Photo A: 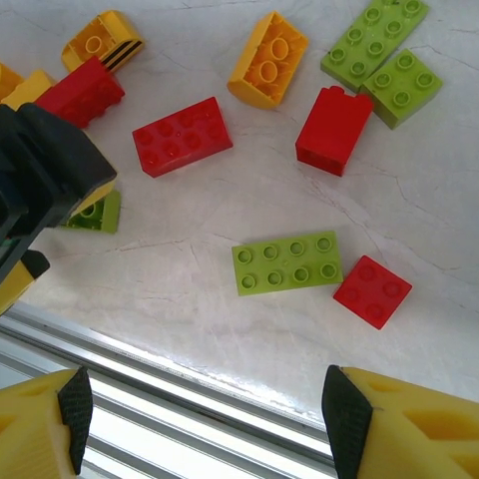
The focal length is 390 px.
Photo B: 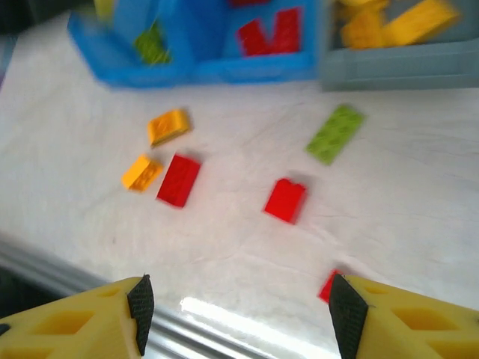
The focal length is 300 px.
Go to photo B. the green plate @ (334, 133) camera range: 32 centimeters
